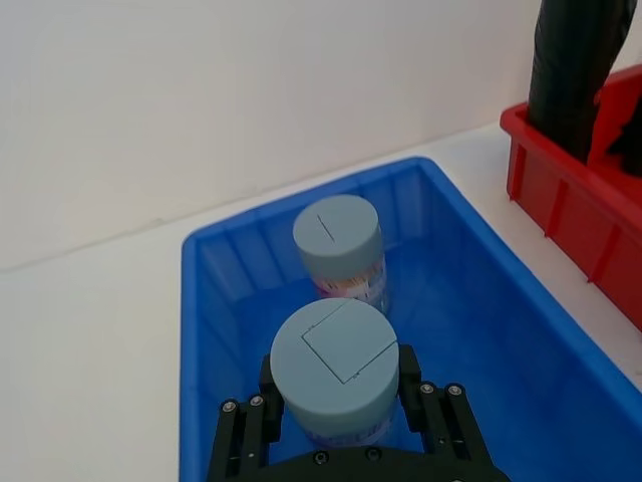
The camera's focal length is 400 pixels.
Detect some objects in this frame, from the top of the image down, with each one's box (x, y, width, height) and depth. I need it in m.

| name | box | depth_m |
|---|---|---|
| black cylindrical object | [528, 0, 109, 162] | 0.221 |
| red plastic bin | [501, 65, 141, 265] | 0.234 |
| blue plastic bin | [180, 159, 462, 323] | 0.194 |

